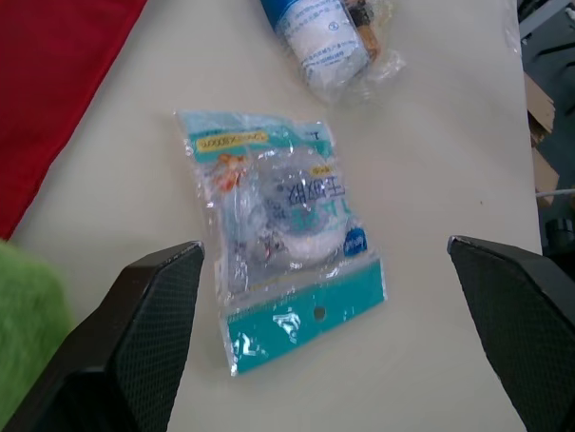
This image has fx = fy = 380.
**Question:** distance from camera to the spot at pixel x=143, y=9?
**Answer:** In camera coordinates, the spot at pixel x=143, y=9 has a depth of 16.2 cm.

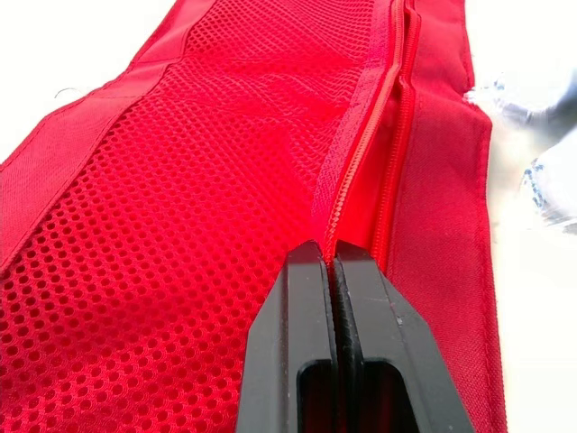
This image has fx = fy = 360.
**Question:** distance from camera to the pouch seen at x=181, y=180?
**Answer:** In camera coordinates, the pouch seen at x=181, y=180 has a depth of 12.8 cm.

